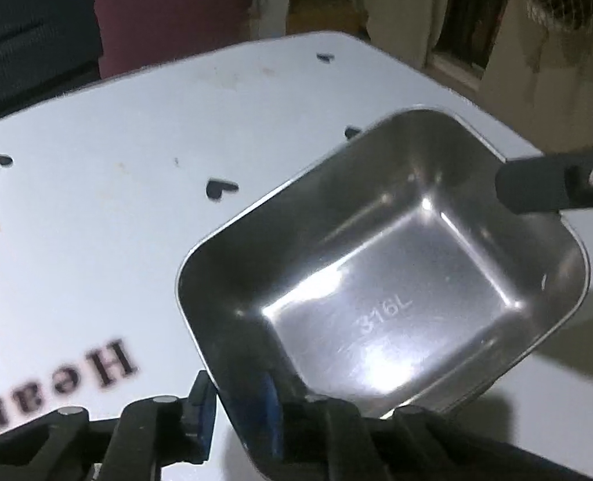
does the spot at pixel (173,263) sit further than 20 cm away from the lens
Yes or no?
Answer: yes
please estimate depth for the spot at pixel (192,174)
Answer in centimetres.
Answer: 33.2
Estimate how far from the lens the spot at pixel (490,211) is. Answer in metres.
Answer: 0.154
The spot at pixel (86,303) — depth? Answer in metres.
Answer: 0.239
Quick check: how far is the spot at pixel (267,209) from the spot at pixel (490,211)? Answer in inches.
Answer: 3.3
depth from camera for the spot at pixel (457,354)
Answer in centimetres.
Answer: 15.1
